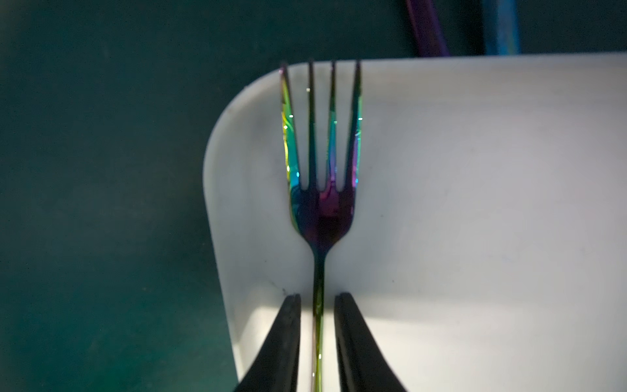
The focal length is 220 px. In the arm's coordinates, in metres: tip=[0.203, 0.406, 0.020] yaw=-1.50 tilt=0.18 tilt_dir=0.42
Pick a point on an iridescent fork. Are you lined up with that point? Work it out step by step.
Iridescent fork: pixel (322, 203)
Where the gripper would land: (313, 312)
Gap right in the picture: about 0.002 m
Gap up in the picture: about 0.049 m
Picture right, in the arm's axes = (cos(yaw), sin(yaw)) = (cos(-1.50), sin(-1.50)) = (0.071, -0.997)
Picture up, in the arm's axes = (-sin(yaw), cos(yaw)) = (0.997, 0.071)
Move = gap right * picture right + gap up * picture up = 0.002 * (0.071, -0.997) + 0.049 * (0.997, 0.071) = (0.049, 0.001) m
Goal = tip + move = (0.203, 0.406) + (0.049, 0.001) = (0.252, 0.407) m
Distance to move = sqrt(0.049^2 + 0.001^2) = 0.049 m
Lined up (within 0.02 m)? 0.049 >= 0.02, so no
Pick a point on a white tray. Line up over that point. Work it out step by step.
White tray: pixel (475, 203)
Where the gripper would land: (313, 312)
Gap right in the picture: about 0.059 m
Gap up in the picture: about 0.050 m
Picture right, in the arm's axes = (cos(yaw), sin(yaw)) = (cos(-1.50), sin(-1.50)) = (0.071, -0.997)
Picture up, in the arm's axes = (-sin(yaw), cos(yaw)) = (0.997, 0.071)
Move = gap right * picture right + gap up * picture up = 0.059 * (0.071, -0.997) + 0.050 * (0.997, 0.071) = (0.054, -0.055) m
Goal = tip + move = (0.203, 0.406) + (0.054, -0.055) = (0.257, 0.351) m
Distance to move = sqrt(0.054^2 + (-0.055)^2) = 0.077 m
Lined up before moving (within 0.02 m)? 0.077 >= 0.02, so no
